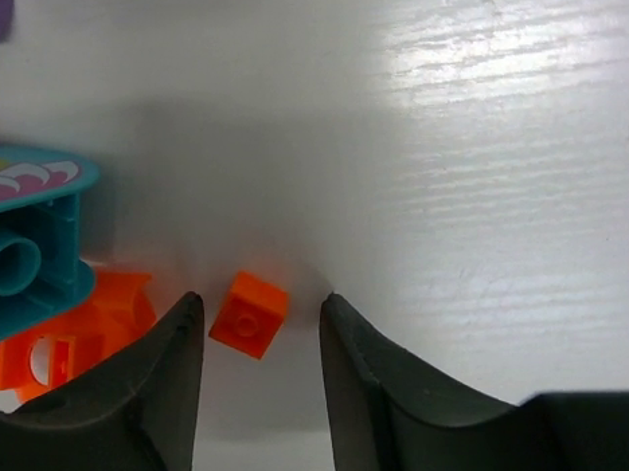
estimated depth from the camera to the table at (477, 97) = 13 cm.
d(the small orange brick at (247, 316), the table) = 8 cm.
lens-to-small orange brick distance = 14 cm.
